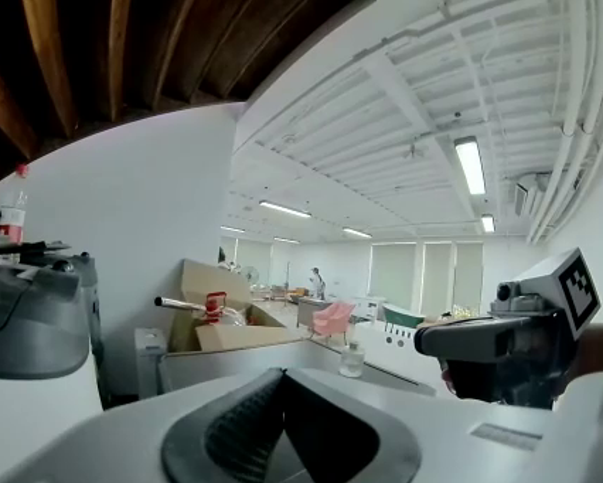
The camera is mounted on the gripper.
Out of the spot at (273, 177) and the spot at (115, 224), the one further from the camera is the spot at (273, 177).
The camera's distance to the spot at (152, 156) comes out to 1.23 metres.
In this image, the depth of the spot at (346, 72) is roughly 1.21 metres.
The depth of the spot at (380, 276) is 5.87 metres.
